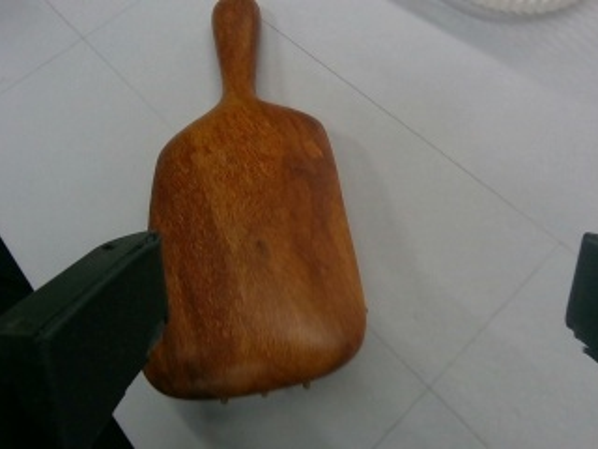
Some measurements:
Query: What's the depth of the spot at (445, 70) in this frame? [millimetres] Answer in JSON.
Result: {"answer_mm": 230}
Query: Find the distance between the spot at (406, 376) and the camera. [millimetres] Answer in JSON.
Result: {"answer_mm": 173}
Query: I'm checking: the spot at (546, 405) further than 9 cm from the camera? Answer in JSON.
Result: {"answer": true}
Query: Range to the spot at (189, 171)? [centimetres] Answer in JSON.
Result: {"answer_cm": 17.9}
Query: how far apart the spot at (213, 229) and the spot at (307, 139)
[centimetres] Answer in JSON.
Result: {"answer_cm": 5.9}
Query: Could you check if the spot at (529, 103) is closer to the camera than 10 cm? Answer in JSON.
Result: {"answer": false}
